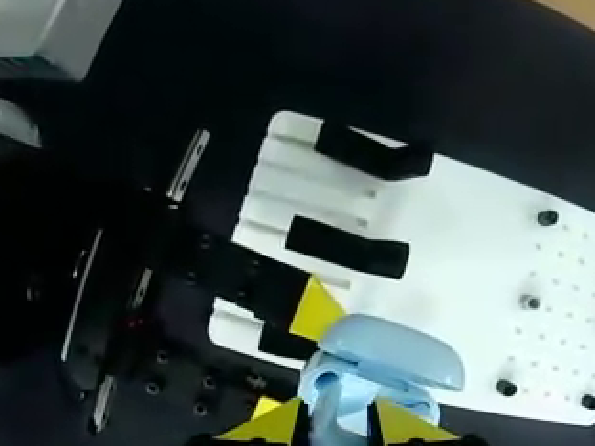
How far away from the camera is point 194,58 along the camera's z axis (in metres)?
0.28

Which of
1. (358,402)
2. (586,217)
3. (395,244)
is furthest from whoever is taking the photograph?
(586,217)

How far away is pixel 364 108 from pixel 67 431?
32.9cm

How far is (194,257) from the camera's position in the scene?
142 mm

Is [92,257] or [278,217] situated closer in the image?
[92,257]

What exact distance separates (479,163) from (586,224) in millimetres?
96

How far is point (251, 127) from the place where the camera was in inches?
10.66

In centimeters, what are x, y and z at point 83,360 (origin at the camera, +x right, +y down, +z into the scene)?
(-8.3, 4.9, 13.2)

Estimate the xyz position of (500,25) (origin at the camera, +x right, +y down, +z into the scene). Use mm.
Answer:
(158, -166, 273)

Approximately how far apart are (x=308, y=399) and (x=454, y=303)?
0.508ft

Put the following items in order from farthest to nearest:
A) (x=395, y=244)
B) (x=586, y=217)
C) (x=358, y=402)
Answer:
(x=586, y=217), (x=395, y=244), (x=358, y=402)

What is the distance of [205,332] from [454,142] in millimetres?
210

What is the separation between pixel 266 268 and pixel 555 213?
0.21 metres

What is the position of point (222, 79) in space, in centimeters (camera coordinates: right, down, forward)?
(-5.6, -10.3, 27.8)

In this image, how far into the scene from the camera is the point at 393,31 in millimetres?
276

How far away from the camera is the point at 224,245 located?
0.466ft

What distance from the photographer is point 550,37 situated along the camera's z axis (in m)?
0.27

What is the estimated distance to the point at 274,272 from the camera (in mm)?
138

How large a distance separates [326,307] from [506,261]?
0.549 ft

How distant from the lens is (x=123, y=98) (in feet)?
0.92

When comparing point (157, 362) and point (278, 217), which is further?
point (278, 217)

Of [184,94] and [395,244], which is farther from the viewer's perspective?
[184,94]

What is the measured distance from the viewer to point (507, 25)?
273mm
